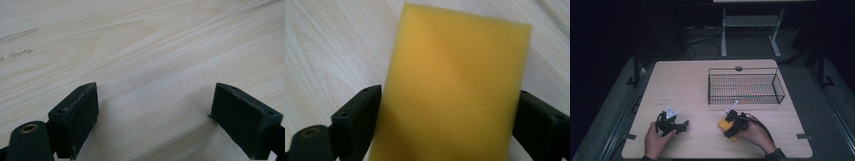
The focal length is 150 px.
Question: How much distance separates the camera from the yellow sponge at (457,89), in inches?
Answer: Approximately 3.4 inches.

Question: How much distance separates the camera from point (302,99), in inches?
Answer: Approximately 4.6 inches.

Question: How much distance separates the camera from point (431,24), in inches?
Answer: Approximately 3.4 inches.

